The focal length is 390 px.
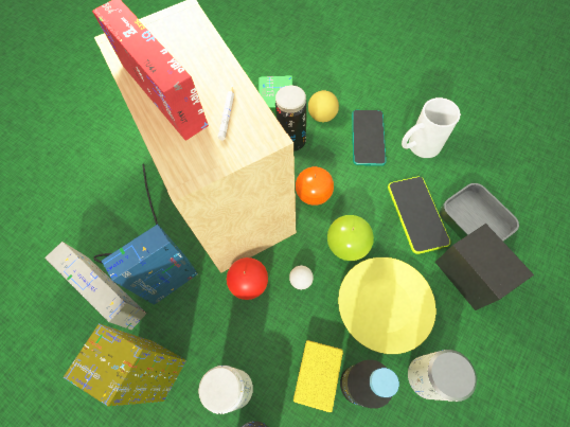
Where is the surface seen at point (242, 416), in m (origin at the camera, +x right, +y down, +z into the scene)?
(-0.070, 0.331, 0.647)

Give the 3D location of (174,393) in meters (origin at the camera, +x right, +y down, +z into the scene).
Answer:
(-0.186, 0.303, 0.665)

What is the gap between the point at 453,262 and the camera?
67.8cm

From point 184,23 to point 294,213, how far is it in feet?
1.131

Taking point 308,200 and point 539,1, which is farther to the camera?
point 539,1

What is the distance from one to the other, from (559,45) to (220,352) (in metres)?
1.038

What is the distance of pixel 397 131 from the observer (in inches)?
33.90

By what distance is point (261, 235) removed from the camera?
2.270ft

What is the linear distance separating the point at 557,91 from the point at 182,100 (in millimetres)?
870

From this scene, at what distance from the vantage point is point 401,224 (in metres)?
0.774

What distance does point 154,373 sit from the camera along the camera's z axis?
56.4 centimetres

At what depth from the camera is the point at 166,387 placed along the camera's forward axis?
64.4cm

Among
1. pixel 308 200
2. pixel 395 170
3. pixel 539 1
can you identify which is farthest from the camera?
pixel 539 1

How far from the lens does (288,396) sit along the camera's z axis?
65.7 centimetres

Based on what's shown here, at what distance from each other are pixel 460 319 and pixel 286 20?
816mm

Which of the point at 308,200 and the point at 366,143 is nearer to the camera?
the point at 308,200

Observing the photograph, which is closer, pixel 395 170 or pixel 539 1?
pixel 395 170

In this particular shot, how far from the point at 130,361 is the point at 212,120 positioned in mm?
320

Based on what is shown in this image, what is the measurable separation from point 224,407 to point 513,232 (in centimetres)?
58.4

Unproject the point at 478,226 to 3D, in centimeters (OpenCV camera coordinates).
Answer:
(37.2, 2.4, 76.3)

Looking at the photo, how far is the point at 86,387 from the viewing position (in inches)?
18.73

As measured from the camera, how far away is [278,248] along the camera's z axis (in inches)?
30.00

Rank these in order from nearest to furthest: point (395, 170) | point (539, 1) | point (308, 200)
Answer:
point (308, 200)
point (395, 170)
point (539, 1)
